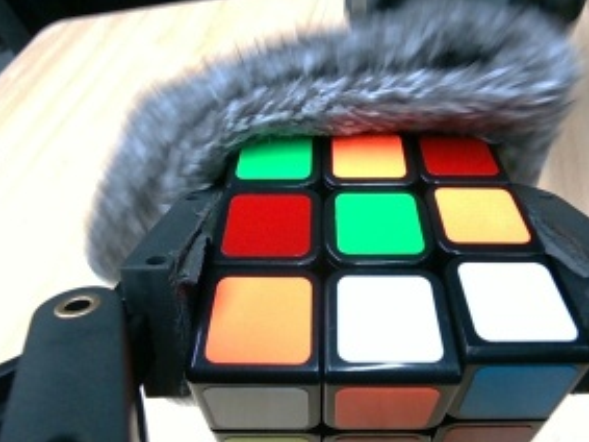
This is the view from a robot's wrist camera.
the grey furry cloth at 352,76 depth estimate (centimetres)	11
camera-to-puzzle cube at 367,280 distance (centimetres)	8
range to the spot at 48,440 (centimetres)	5
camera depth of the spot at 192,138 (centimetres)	12
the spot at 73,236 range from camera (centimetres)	32
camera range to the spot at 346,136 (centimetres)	11
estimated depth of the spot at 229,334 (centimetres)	7
